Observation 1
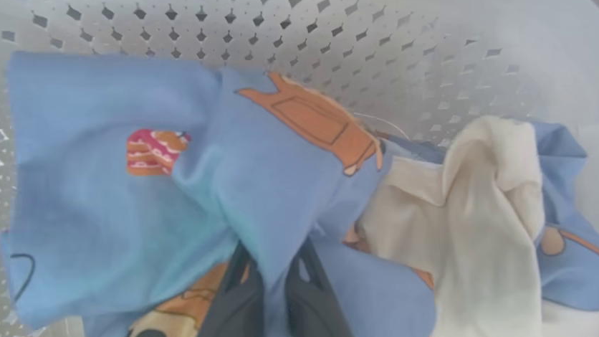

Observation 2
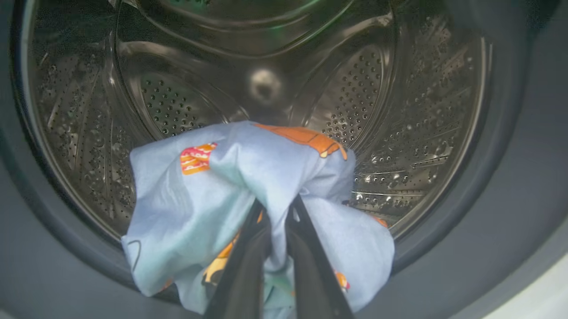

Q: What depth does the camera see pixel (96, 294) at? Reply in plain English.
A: Somewhere near 0.16 m.
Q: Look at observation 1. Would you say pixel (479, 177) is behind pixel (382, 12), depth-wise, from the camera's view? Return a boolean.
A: false
